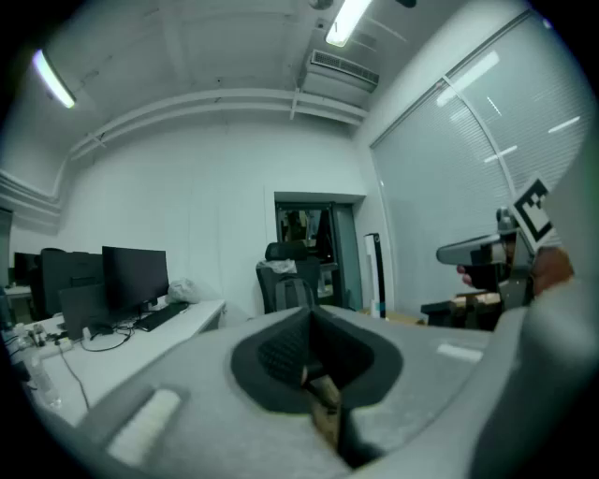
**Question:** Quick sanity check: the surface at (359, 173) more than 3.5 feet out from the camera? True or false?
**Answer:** true

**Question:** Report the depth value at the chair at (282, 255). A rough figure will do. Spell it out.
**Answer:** four feet

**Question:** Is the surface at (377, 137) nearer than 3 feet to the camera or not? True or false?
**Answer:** false

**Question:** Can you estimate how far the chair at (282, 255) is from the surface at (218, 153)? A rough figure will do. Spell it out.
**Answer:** four feet

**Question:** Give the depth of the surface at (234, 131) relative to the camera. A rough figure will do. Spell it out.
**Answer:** four feet

